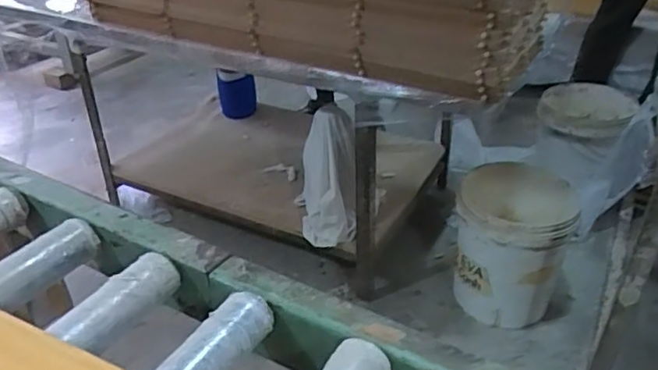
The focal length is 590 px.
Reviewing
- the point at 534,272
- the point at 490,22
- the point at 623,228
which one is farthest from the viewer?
the point at 623,228

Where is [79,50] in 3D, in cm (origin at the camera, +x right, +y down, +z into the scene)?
(-76.0, -41.0, 180.0)

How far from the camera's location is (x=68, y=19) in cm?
165.0

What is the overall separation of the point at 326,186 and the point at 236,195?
1.384 ft

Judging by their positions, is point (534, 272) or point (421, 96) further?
point (534, 272)

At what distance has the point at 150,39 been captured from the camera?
1545 mm

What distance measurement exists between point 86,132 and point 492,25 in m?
1.996

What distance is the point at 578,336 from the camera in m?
1.572

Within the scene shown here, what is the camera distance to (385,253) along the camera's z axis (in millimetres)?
1829

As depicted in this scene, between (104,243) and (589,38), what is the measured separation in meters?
2.317

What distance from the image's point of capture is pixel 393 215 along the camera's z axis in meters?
1.829

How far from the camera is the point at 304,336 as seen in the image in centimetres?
69.2

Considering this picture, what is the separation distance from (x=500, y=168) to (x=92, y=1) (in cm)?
120.6

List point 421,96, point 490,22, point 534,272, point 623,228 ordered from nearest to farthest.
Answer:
point 490,22 < point 421,96 < point 534,272 < point 623,228

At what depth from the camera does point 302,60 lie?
4.415 ft

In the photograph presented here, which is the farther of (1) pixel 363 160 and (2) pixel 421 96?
(1) pixel 363 160

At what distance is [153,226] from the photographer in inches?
31.83

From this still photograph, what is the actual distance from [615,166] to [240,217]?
1.203m

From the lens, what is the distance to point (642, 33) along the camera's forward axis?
2.403 meters

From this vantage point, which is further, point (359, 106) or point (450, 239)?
point (450, 239)

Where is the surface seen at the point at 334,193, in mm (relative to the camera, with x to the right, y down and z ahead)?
(14, 23, 1630)

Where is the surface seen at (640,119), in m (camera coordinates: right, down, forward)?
(0.977, -0.207, 1.850)

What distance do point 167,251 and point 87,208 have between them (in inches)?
6.35
